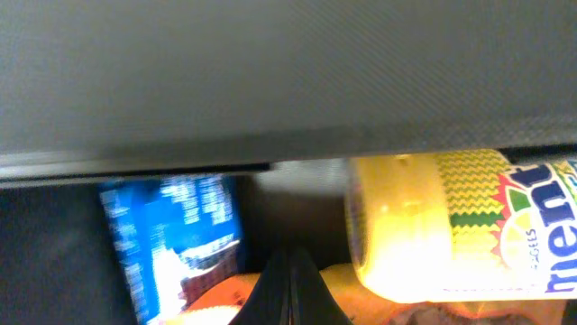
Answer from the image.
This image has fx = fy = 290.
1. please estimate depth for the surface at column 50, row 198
That's 89 mm.
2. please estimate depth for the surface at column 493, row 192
That's 76 mm.
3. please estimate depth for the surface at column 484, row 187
That's 77 mm.
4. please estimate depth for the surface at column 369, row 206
That's 82 mm.
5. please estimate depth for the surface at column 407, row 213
That's 79 mm.
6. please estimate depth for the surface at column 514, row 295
That's 81 mm.
